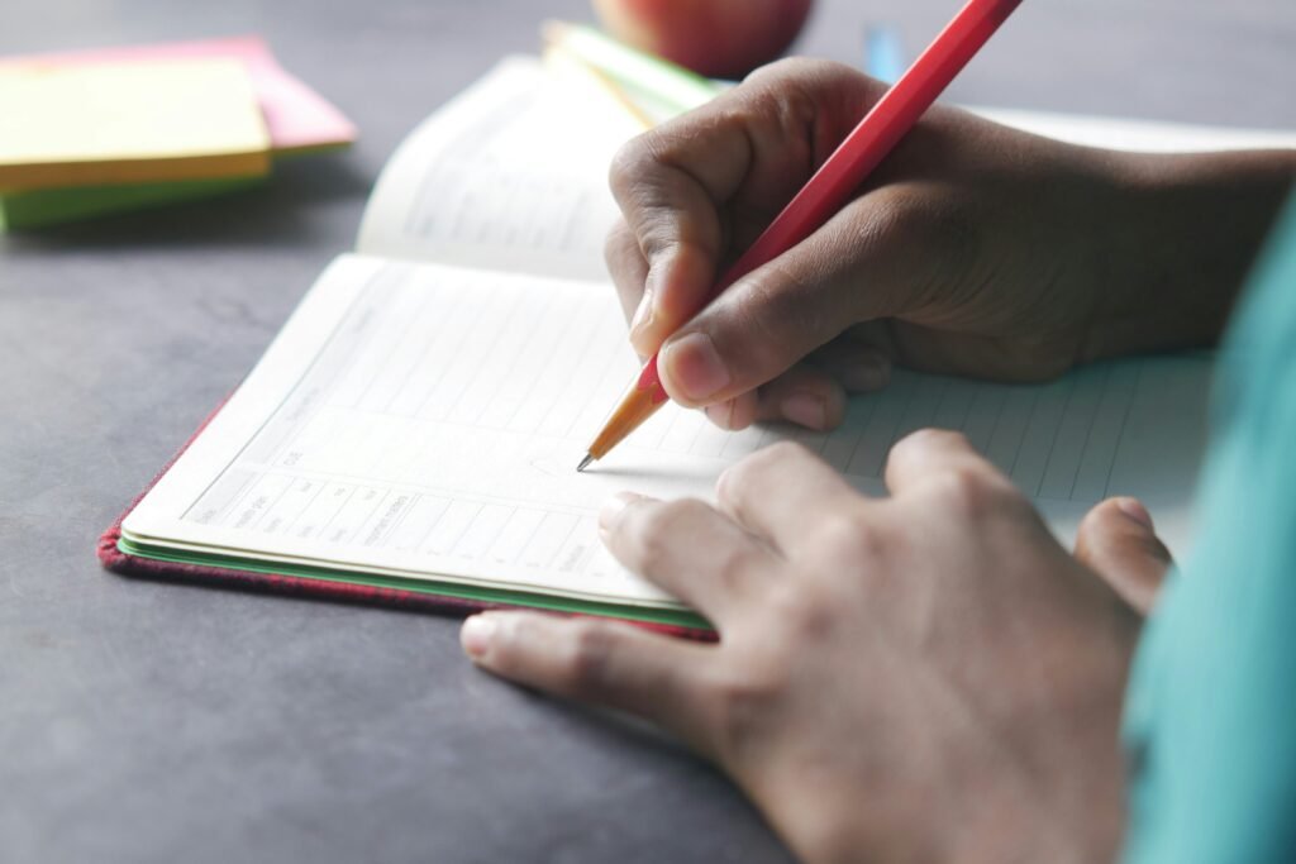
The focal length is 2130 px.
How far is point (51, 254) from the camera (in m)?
0.52
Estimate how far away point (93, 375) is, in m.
0.47
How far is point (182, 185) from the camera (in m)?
0.54
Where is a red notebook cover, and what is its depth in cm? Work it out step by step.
Location: (295, 585)
Opposite edges: (99, 543), (710, 636)
Apparent size = √((710 − 99)² + (636 − 543)²) = 618 px
Physical size ≈ 11.1 cm
Distance from the camera = focal length × physical size / apparent size = 2130 × 11.1 / 618 = 38.3 cm
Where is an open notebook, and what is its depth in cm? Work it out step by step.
Location: (525, 386)
Opposite edges: (237, 394), (1201, 401)
Apparent size = √((1201 − 237)² + (401 − 394)²) = 964 px
Physical size ≈ 19.6 cm
Distance from the camera = focal length × physical size / apparent size = 2130 × 19.6 / 964 = 43.3 cm
